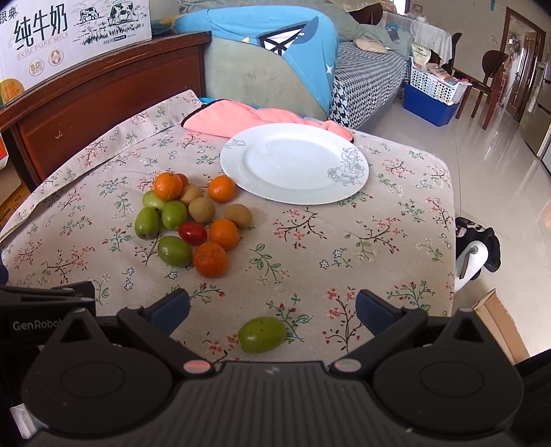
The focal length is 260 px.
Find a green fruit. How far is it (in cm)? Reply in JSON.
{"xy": [175, 252], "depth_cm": 22.1}
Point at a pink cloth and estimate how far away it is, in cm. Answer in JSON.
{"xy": [226, 118], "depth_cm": 41.0}
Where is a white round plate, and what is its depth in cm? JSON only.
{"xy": [288, 163], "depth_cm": 34.5}
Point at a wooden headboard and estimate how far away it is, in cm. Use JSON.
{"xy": [83, 106], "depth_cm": 31.4}
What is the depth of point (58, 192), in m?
0.318
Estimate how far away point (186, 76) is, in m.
0.493
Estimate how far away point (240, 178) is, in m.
0.305
